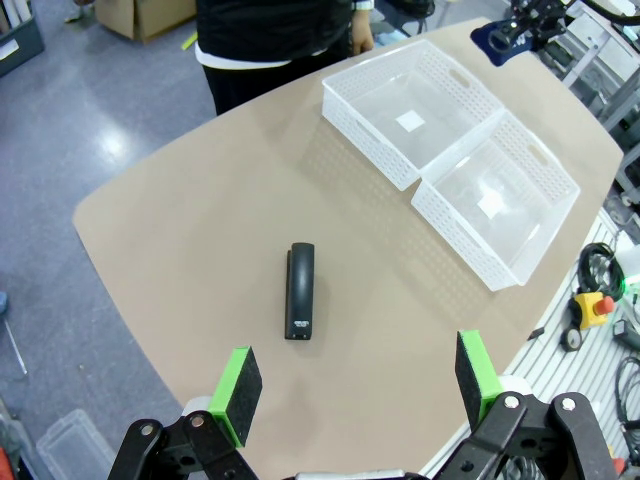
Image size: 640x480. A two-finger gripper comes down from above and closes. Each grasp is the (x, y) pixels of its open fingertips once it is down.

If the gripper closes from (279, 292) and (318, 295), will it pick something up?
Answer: Yes

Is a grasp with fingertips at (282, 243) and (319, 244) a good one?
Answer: No

